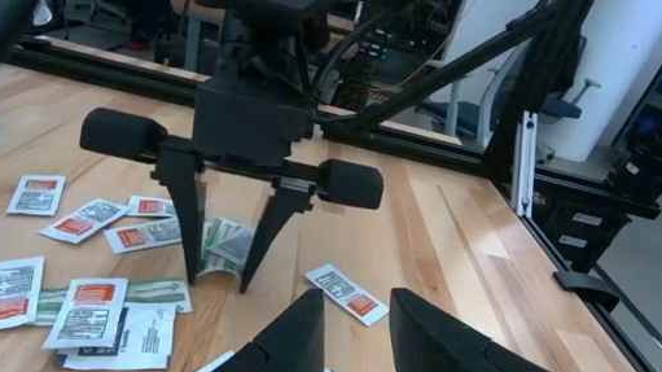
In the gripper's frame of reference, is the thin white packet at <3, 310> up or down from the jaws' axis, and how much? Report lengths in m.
0.062 down
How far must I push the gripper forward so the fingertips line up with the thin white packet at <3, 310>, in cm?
10.7
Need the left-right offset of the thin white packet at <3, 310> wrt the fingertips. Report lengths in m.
0.189 left
